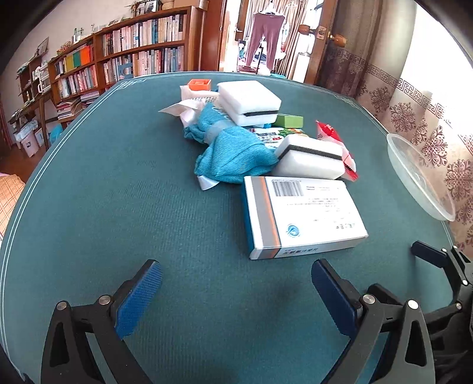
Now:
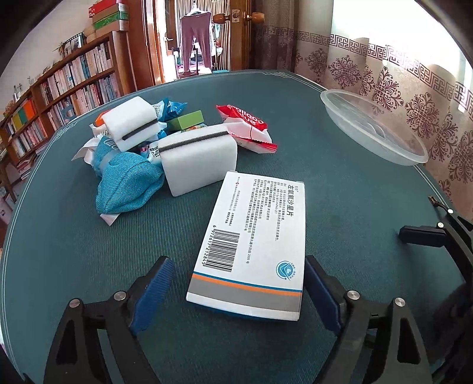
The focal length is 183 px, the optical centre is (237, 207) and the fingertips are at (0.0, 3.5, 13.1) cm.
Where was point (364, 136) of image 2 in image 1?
[414, 185]
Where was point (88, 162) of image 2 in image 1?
[186, 120]
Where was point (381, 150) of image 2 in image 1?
[423, 201]
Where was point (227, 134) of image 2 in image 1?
[341, 159]
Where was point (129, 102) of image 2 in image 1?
[249, 83]
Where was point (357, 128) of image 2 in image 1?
[411, 176]
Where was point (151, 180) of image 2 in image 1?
[261, 163]
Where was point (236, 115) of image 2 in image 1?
[336, 138]
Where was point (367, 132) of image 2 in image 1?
[417, 181]
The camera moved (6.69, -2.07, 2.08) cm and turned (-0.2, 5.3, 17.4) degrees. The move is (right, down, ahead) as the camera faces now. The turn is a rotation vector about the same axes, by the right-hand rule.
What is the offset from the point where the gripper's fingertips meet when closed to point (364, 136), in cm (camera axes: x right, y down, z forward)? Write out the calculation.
Same point in image 1: (414, 185)
Lens distortion: too large to triangulate
Depth ~ 18.8 cm
Right of the camera ~ 17.0 cm
Down from the camera ~ -9.5 cm
From the fingertips = (right, down, depth) - fingertips = (17.0, -9.5, 18.8) - (0.0, 3.5, 13.1) = (17.0, -13.0, 5.7) cm
Between the fingers? no
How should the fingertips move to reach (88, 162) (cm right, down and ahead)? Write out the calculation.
Same point in image 1: (186, 120)
Lens distortion: too large to triangulate
Depth ~ 14.4 cm
Right of the camera ~ -16.1 cm
Down from the camera ~ -5.0 cm
From the fingertips = (right, down, depth) - fingertips = (-16.1, -5.0, 14.4) - (0.0, 3.5, 13.1) = (-16.1, -8.5, 1.3) cm
Between the fingers? no
